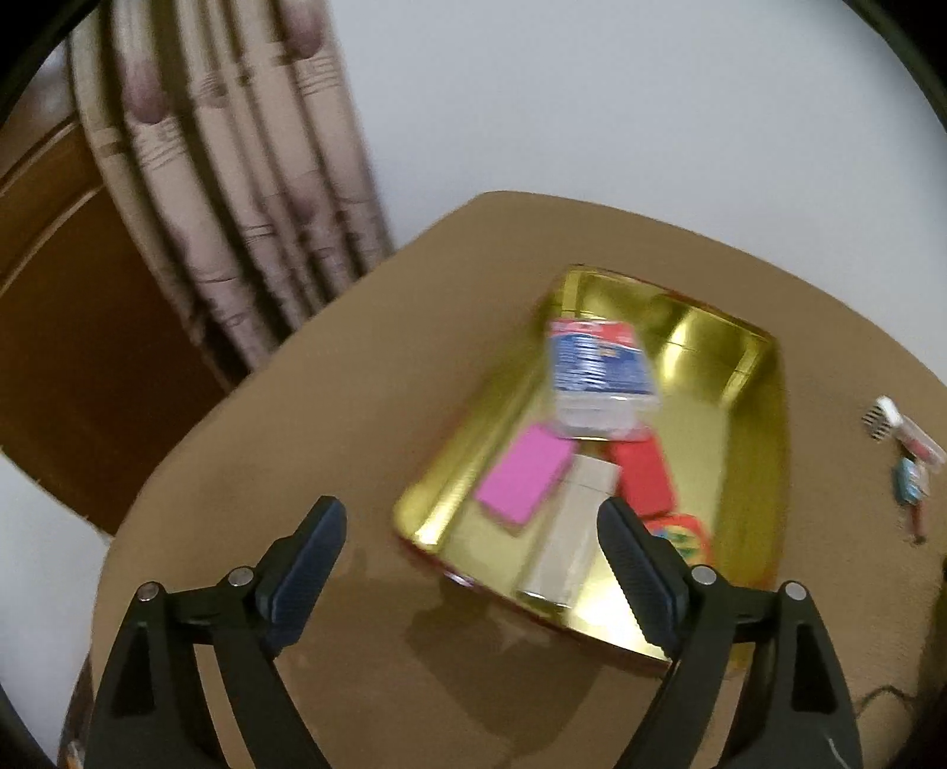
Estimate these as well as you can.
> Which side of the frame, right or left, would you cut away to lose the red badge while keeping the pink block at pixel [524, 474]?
right
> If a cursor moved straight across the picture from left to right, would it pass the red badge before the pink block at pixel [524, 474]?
no
